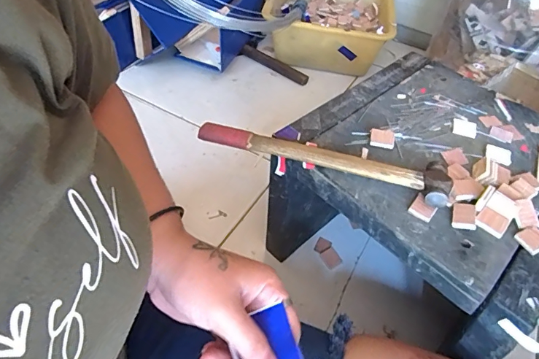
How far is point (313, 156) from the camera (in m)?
0.381
